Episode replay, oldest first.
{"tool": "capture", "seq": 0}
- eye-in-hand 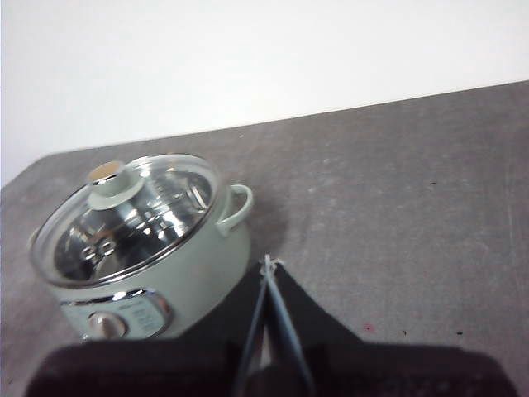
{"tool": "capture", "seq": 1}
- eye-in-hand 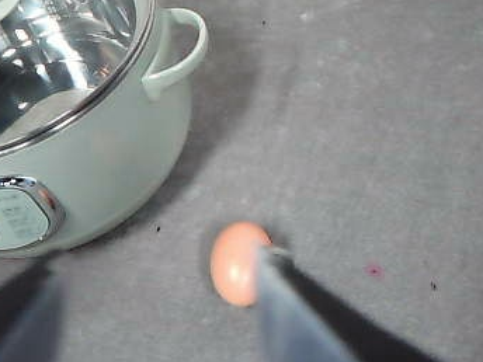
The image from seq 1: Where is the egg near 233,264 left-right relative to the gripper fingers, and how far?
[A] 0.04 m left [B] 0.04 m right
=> [B] 0.04 m right
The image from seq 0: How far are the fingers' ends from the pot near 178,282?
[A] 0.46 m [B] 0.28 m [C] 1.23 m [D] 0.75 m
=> [B] 0.28 m
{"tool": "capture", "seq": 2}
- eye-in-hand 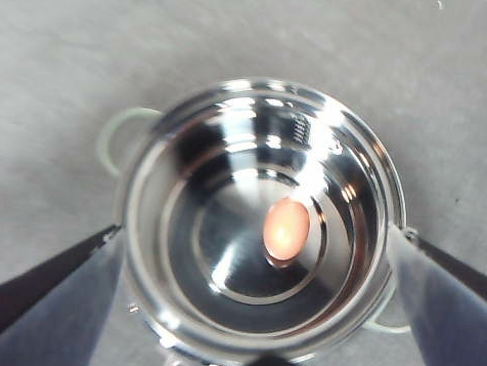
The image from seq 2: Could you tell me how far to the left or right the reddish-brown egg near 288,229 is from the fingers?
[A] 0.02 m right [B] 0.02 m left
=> [A] 0.02 m right
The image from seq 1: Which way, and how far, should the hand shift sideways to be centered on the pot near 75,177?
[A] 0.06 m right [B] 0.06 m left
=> [B] 0.06 m left
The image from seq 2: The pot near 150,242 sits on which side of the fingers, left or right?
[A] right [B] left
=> [B] left
